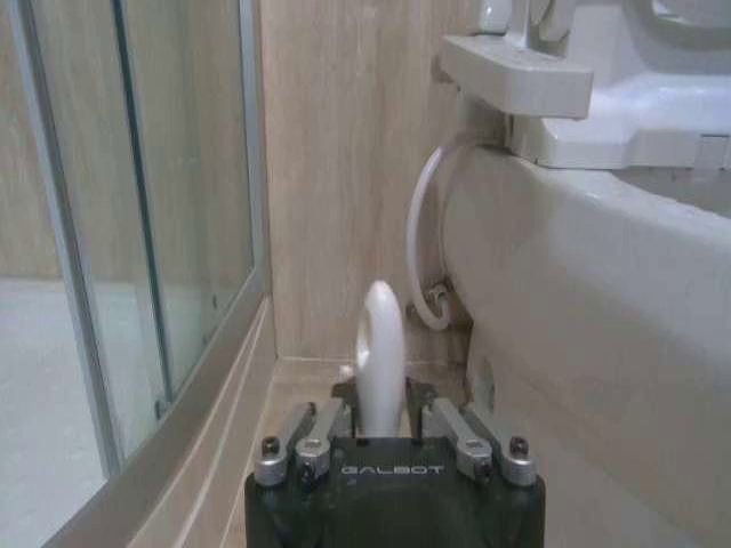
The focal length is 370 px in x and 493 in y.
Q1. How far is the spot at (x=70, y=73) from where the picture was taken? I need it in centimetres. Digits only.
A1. 26.1

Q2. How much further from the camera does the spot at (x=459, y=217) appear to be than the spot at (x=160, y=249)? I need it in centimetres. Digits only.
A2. 14.1

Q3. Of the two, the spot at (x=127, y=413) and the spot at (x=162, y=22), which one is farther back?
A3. spot at (x=162, y=22)

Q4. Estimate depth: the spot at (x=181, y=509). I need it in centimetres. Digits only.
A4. 38.3

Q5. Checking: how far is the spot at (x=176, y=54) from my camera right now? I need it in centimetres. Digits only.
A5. 43.1

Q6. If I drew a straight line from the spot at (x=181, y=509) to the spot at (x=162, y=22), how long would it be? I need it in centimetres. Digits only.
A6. 39.0

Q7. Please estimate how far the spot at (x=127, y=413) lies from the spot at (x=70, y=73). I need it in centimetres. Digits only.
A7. 21.0

